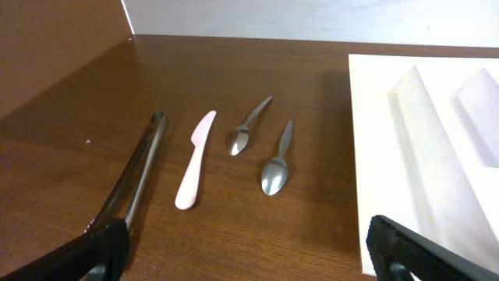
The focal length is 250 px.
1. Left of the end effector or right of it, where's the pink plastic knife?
left
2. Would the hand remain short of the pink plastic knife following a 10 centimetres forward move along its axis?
yes
